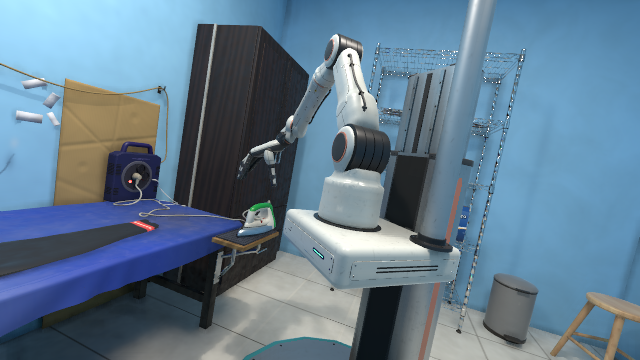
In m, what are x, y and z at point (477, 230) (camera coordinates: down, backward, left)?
(0.392, -2.082, -1.221)

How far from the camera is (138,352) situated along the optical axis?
1138mm

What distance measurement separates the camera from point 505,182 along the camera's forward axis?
2018mm

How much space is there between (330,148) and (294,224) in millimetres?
1841

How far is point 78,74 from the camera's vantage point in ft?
3.71

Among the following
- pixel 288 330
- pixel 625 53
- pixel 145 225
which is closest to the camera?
pixel 145 225

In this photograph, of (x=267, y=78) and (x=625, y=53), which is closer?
(x=267, y=78)

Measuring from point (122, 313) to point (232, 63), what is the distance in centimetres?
145.6

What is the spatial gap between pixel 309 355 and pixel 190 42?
1.76 m

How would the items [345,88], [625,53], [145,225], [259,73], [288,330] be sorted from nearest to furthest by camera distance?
[345,88] → [145,225] → [288,330] → [259,73] → [625,53]

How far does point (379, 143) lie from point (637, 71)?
7.773 ft

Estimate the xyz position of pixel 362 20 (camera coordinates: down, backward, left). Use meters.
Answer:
(-1.381, -2.325, -0.368)

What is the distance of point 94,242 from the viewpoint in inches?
32.27

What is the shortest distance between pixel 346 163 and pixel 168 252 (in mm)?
716

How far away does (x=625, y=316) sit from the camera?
4.489 feet

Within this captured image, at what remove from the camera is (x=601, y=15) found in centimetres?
182.8

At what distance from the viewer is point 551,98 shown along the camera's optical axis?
75.66 inches

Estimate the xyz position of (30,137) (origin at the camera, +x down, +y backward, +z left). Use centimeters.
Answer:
(-16.3, -102.8, 110.9)

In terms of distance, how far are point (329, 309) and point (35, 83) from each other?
1800mm

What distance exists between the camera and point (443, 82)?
0.68 metres

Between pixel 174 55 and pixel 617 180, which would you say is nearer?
pixel 174 55

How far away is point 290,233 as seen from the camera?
65.8cm
